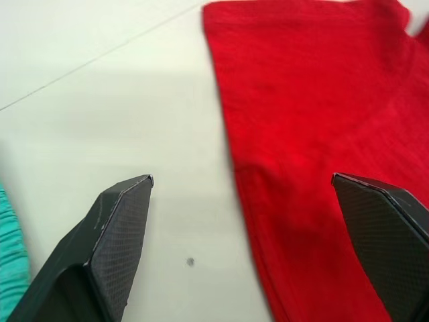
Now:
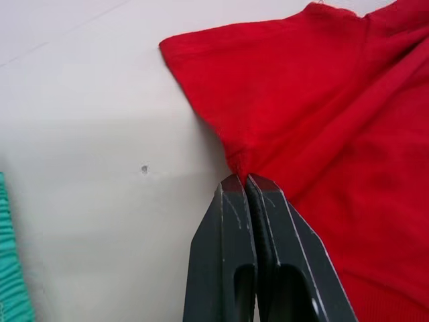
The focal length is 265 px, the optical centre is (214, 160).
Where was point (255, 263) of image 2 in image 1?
on the gripper
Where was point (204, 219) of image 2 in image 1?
on the gripper
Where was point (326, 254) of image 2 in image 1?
on the gripper
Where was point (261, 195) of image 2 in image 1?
on the gripper
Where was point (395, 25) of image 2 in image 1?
out of view
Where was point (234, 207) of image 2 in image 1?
on the gripper
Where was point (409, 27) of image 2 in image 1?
out of view
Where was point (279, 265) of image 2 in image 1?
on the gripper
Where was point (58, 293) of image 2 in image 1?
out of view
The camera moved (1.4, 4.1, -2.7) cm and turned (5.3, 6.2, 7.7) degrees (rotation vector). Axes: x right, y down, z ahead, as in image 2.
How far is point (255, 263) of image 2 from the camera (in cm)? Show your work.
In image 1: it moves with the camera, so can't triangulate
Estimated depth: about 5.6 cm
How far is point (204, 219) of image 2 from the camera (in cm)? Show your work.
In image 1: it moves with the camera, so can't triangulate
Estimated depth: about 6.8 cm
